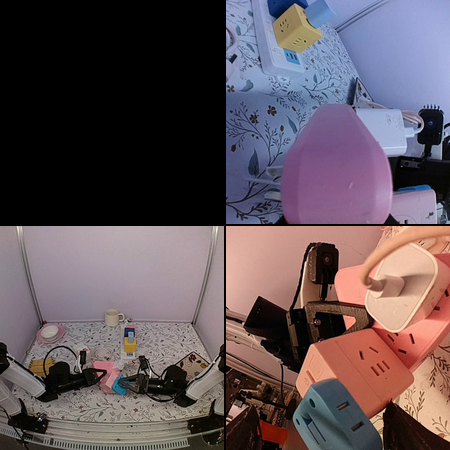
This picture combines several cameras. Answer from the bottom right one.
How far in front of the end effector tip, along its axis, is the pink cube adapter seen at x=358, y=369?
1.8 centimeters along the approach axis.
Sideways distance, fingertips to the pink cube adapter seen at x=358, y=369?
2.3 centimeters right, more or less.
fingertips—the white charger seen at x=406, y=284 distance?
Around 8.4 centimeters, I'd say.
